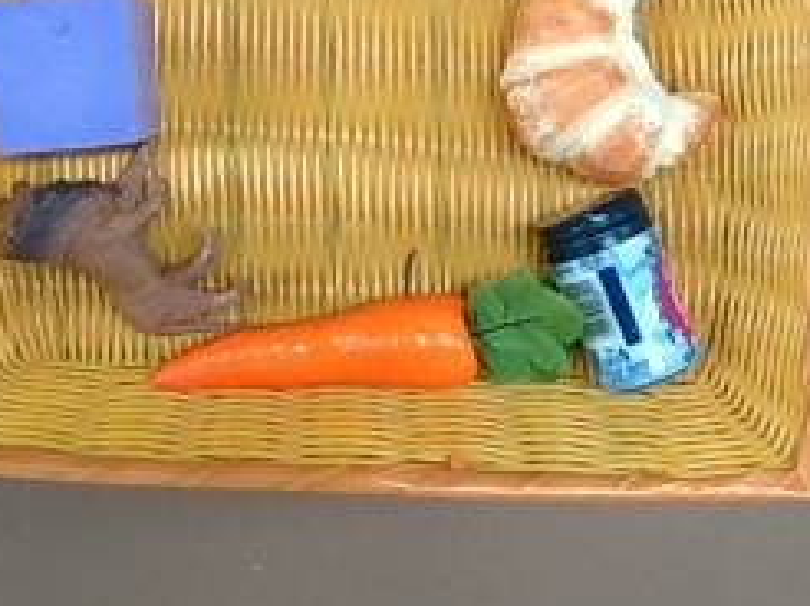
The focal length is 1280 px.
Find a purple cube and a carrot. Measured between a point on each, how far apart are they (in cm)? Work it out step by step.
Purple cube: at (70, 67), depth: about 50.5 cm
Carrot: at (324, 350), depth: about 54.9 cm
Gap in the image plane: about 15.2 cm
Depth gap = 54.9 - 50.5 = 4.4 cm
Distance = sqrt(gap in the image plane^2 + depth gap^2) = sqrt(15.2^2 + 4.4^2) = 15.8 cm
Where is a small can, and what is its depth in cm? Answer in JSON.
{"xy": [620, 288], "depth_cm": 52.3}
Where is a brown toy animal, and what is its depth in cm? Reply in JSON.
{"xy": [113, 245], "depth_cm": 54.5}
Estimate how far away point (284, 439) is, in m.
0.54
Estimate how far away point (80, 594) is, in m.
0.59
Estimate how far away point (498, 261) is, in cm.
56.7
